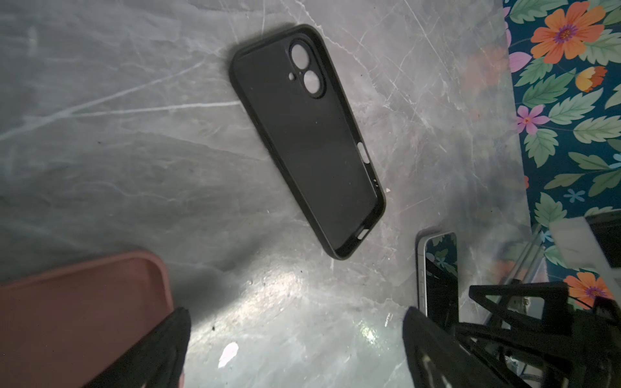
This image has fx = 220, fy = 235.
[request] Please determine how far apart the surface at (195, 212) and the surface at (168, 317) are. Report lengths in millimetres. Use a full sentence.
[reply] distance from the surface at (195, 212) to the surface at (168, 317) is roughly 50 millimetres
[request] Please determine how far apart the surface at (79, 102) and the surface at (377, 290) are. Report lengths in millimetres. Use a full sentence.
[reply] distance from the surface at (79, 102) to the surface at (377, 290) is roughly 230 millimetres
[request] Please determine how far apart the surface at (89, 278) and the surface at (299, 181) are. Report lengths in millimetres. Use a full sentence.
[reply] distance from the surface at (89, 278) to the surface at (299, 181) is roughly 119 millimetres
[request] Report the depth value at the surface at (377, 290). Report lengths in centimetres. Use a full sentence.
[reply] The surface at (377, 290) lies at roughly 19.7 centimetres from the camera.
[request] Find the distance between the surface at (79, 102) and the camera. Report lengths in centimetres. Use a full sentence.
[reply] The surface at (79, 102) has a depth from the camera of 9.5 centimetres.
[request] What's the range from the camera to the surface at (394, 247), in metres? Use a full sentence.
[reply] The surface at (394, 247) appears at a camera distance of 0.213 metres.
